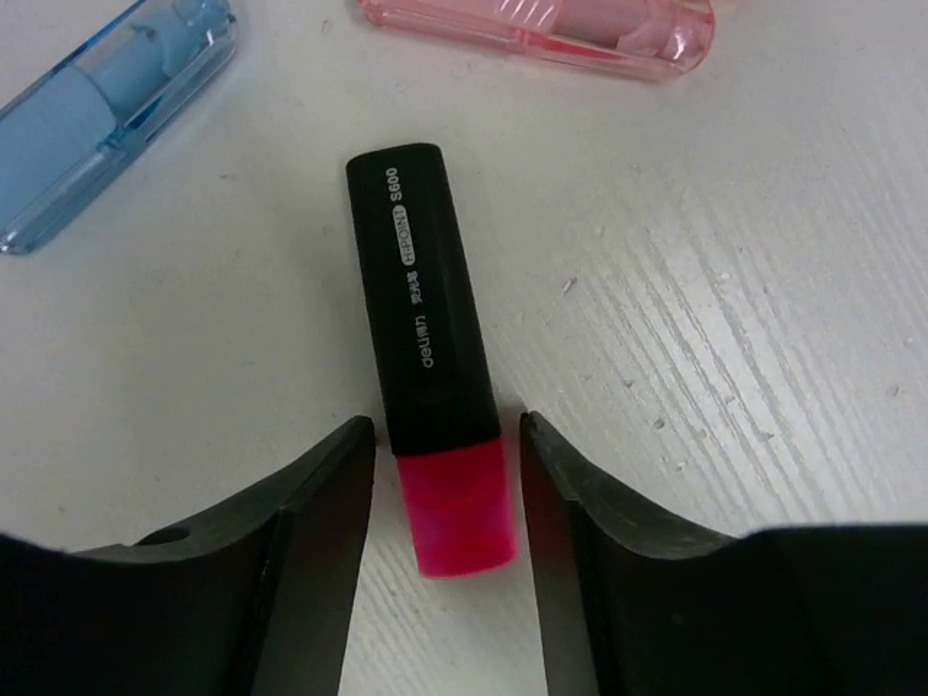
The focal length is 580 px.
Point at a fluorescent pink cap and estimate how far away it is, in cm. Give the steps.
Pixel: (456, 492)
Edges: (449, 451), (471, 574)
Size in pixels = sqrt((471 - 449)^2 + (574 - 451)^2) = 125 px
Physical size: about 3.3 cm
Distance = focal length * physical size / size in pixels = 580 * 3.3 / 125 = 15.3 cm
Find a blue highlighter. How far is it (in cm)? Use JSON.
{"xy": [81, 123], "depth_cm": 13.6}
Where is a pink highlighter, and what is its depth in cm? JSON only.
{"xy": [648, 39], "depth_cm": 13.3}
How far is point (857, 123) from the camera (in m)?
0.142
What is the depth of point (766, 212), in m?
0.145
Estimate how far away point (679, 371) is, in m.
0.149
